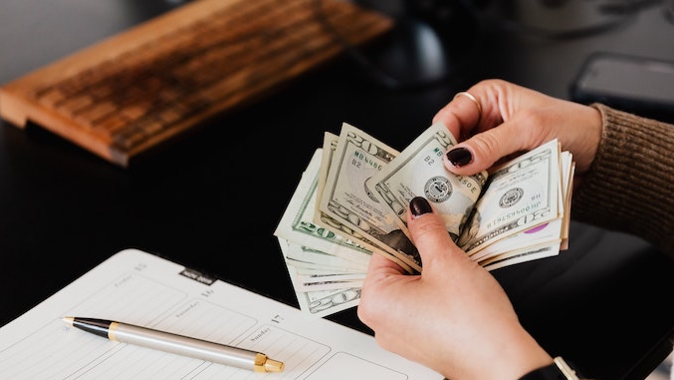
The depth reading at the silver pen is 75.8 cm.
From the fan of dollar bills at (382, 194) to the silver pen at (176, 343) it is 14.8 cm.
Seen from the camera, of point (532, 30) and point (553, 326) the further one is point (532, 30).
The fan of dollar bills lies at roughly 79.4 cm from the camera.
